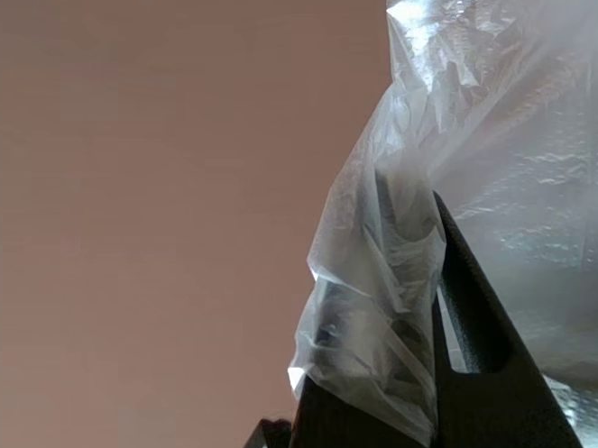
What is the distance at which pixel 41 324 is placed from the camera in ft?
2.854

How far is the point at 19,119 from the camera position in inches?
32.60

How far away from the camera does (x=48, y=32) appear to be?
80.8cm

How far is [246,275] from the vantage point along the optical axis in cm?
85.9

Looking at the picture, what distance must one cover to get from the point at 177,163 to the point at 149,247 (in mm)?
127

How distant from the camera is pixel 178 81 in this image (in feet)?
2.659

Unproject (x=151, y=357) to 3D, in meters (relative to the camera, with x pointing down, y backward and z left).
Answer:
(0.196, -0.877, 0.216)

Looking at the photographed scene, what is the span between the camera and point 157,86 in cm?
81.2

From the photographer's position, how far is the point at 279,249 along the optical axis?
858 mm

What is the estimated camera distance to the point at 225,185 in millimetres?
836

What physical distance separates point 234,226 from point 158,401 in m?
0.289

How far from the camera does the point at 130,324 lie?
2.848 feet

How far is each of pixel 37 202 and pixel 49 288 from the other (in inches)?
4.90

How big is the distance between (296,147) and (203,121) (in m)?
0.133

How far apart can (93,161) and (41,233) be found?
12.7cm

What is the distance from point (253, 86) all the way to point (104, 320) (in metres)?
0.398

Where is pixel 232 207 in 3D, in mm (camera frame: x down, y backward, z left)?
(-23, -841, 94)

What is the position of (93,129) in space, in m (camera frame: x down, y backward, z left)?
(-0.130, -0.822, 0.281)
